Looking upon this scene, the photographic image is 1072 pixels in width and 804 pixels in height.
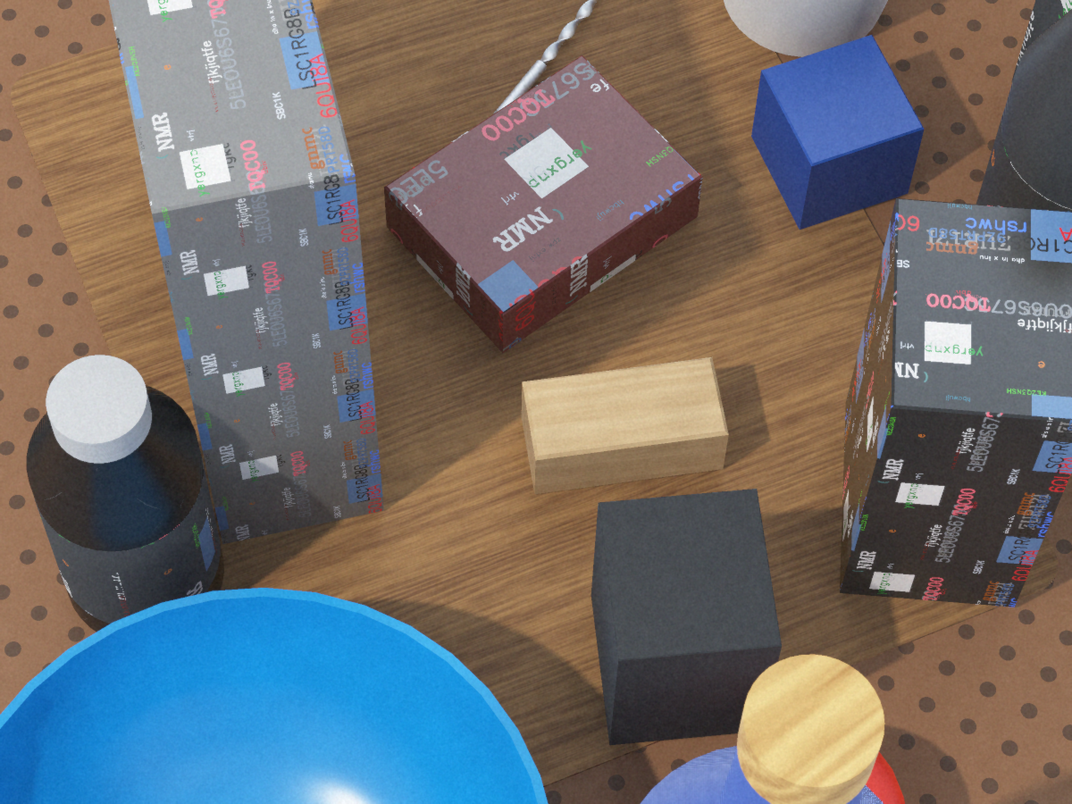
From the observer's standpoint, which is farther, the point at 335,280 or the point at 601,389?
the point at 601,389

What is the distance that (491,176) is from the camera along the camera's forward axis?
952 mm

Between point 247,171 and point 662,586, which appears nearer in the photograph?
point 247,171

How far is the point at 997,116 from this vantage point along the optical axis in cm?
100.3

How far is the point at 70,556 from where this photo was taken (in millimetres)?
846

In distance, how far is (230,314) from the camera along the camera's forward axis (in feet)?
2.566

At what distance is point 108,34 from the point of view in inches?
39.96

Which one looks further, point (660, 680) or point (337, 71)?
point (337, 71)

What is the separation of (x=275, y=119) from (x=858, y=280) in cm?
29.7

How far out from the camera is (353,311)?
797 millimetres

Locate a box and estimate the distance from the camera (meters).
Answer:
[959,405], 0.789 meters

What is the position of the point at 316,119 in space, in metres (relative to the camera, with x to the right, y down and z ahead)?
(-0.061, -0.078, 0.740)

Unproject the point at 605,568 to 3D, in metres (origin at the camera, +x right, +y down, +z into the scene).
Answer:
(0.022, 0.052, 0.837)

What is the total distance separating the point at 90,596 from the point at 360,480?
97 mm

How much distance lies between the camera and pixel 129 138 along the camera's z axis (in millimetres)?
991

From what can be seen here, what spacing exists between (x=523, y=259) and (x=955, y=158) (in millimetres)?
175

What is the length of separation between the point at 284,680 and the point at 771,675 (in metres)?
0.317

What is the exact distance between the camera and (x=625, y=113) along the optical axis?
96.5 cm
